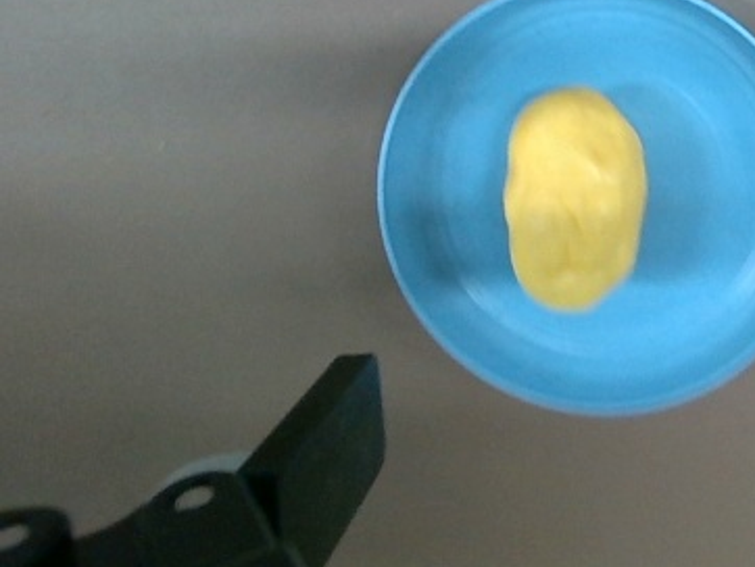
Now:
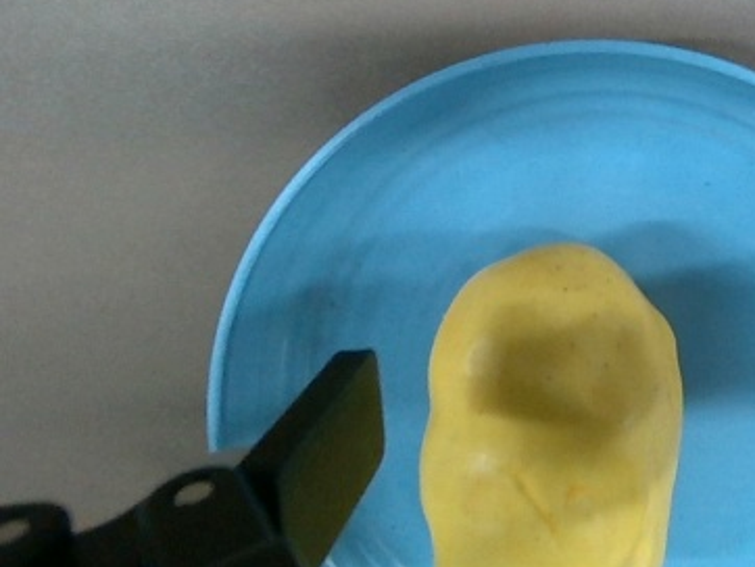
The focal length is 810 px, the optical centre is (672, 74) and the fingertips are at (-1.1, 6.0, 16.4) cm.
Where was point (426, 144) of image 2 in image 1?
[498, 38]
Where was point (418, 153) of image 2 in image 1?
[493, 43]
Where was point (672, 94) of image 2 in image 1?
[643, 8]
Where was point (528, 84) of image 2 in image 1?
[558, 1]
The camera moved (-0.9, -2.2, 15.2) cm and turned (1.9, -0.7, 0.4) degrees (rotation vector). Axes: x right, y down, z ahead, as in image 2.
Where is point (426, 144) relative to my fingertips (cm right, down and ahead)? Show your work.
Same point in image 1: (498, 38)
Lens distortion: small
Corrected for the turn = (498, 38) rotated by (-1.9, 0.7, -0.4) degrees = (508, 66)
Disparity in x = 508 - 426 = 82 px
Pixels from centre = 508 - 672 = -164 px
Depth = (focal length * move right - pixels from centre * move ahead) / disparity = (810 * (-0.9) - (-164) * 15.2) / 82 = (-729 - (-2492.8)) / 82 = 1763.8 / 82 = 21.5 cm
Right of the camera = (x - centre x) * depth / focal length = (426 - 672) * 21.5 / 810 = -6.5 cm
Down from the camera = (y - centre y) * depth / focal length = (144 - 74) * 21.5 / 810 = 1.9 cm
Offset = (right, down, depth) - fingertips = (-6.5, 1.9, 21.5) - (-1.1, 6.0, 16.4) = (-5.4, -4.1, 5.1) cm
Between the fingers? no
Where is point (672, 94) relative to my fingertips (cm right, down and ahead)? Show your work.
Same point in image 1: (643, 8)
Lens distortion: small
Corrected for the turn = (643, 8) rotated by (-1.9, 0.7, -0.4) degrees = (653, 35)
Disparity in y = 35 - 94 = -59 px
Pixels from centre = 35 - 74 = -39 px
Depth = (focal length * move down - pixels from centre * move ahead) / disparity = (810 * (-2.2) - (-39) * 15.2) / (-59) = (-1782 - (-592.8)) / (-59) = -1189.2 / (-59) = 20.2 cm
Right of the camera = (x - centre x) * depth / focal length = (672 - 672) * 20.2 / 810 = 0.0 cm
Down from the camera = (y - centre y) * depth / focal length = (94 - 74) * 20.2 / 810 = 0.5 cm
Offset = (right, down, depth) - fingertips = (0.0, 0.5, 20.2) - (-1.1, 6.0, 16.4) = (1.1, -5.5, 3.8) cm
Between the fingers? no
